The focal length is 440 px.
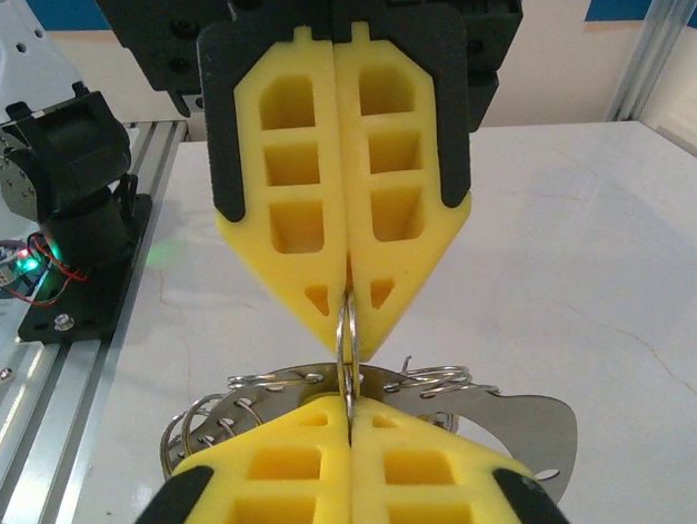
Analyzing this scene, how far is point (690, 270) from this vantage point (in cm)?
41.8

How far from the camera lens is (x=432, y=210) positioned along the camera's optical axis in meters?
0.087

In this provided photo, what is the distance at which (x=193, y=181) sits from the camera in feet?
1.693

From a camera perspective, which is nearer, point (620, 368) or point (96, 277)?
point (620, 368)

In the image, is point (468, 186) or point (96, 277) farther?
point (96, 277)

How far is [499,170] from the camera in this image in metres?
0.557

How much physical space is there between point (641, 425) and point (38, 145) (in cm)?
45.0

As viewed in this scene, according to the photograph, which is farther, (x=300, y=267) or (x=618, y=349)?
(x=618, y=349)

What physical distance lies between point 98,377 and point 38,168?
15.2 cm

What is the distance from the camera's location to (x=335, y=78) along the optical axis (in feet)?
0.280

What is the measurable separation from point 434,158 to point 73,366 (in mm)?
335

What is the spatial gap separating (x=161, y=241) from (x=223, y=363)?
0.556ft

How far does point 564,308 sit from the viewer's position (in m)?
0.376

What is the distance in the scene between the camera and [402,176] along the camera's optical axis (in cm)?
8.6

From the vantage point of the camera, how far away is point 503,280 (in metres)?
0.401

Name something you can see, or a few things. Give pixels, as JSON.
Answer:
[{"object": "keyring", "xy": [347, 330]}]

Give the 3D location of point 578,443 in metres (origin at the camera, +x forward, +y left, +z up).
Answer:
(0.284, -0.151, -0.119)

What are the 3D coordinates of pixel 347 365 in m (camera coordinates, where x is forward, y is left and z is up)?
(0.087, 0.000, -0.021)
